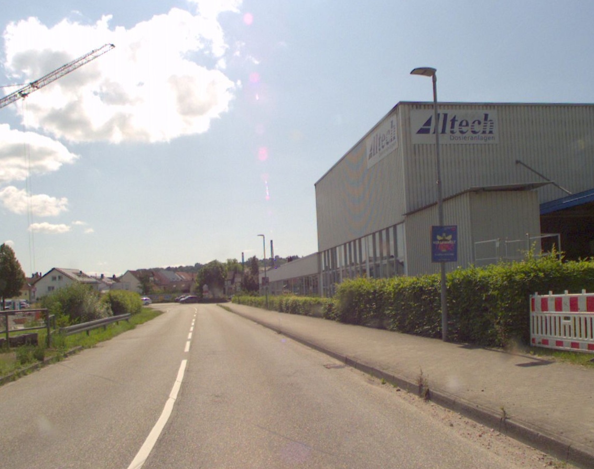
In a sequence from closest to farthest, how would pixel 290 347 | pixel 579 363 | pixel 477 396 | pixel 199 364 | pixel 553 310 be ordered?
pixel 477 396, pixel 579 363, pixel 553 310, pixel 199 364, pixel 290 347

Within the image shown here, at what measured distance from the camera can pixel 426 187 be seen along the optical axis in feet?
73.9

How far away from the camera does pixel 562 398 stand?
230 inches

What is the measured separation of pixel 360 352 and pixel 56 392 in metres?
6.30

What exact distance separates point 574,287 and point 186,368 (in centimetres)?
784

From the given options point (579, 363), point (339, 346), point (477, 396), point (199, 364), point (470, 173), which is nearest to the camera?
point (477, 396)

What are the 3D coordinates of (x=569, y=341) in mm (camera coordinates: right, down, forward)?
(4678, 1863, 8850)

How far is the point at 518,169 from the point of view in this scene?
23.5m

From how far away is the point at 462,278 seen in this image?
12079mm

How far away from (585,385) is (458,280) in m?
6.01

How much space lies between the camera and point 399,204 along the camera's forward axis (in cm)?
2301

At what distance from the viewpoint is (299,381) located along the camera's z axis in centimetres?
868

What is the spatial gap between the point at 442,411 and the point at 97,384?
6.09 meters

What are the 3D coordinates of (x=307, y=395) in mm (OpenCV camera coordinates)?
(146, 2395, 7411)

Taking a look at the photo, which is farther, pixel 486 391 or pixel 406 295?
pixel 406 295

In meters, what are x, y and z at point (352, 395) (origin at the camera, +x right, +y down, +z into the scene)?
(0.80, 2.36, 7.36)

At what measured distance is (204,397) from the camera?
730 centimetres

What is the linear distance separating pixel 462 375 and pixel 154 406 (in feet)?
15.0

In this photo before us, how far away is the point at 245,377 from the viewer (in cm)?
905

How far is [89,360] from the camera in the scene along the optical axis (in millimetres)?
13208

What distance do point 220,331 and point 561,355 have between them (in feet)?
49.8

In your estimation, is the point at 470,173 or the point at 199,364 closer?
the point at 199,364

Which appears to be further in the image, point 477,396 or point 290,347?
point 290,347
